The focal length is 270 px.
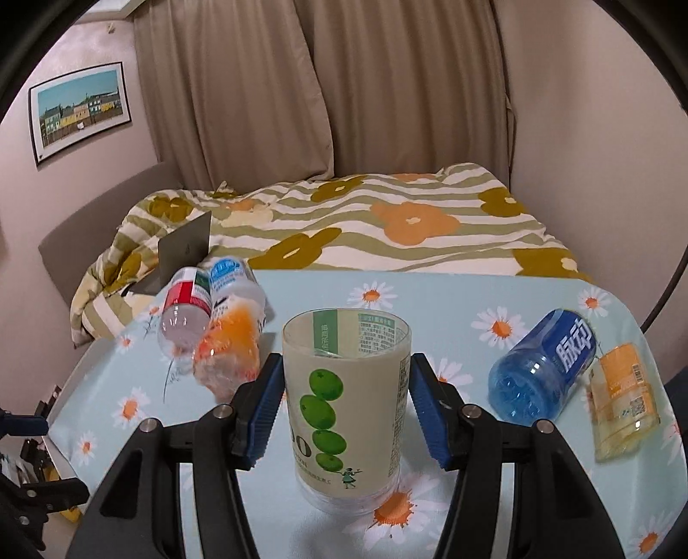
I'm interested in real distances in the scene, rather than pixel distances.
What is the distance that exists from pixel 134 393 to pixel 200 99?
172.7cm

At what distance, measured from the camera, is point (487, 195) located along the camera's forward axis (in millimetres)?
882

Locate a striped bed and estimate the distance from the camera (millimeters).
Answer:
(387, 224), 803 millimeters

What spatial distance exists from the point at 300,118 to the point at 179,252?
955 mm

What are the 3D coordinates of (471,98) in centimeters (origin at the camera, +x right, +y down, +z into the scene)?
(66.9, -104.0, 100.5)

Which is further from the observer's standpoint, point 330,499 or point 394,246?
point 394,246

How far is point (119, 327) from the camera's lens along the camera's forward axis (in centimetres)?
67.8

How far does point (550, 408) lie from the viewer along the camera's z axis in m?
0.121

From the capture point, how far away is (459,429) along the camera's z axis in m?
0.068

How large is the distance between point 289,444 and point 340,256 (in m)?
0.537

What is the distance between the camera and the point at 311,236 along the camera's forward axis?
0.823 m

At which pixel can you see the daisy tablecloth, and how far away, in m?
(452,301), 0.273 m

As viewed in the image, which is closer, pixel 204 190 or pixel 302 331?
pixel 302 331

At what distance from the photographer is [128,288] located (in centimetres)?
80.1

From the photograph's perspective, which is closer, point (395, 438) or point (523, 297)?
point (395, 438)

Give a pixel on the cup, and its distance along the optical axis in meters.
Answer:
(346, 400), 0.092 meters

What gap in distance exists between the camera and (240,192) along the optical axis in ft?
5.230

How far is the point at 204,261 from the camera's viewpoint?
2.875 ft

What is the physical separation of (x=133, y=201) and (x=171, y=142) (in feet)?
1.639

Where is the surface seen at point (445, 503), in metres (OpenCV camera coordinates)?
(0.067, 0.140, 0.125)
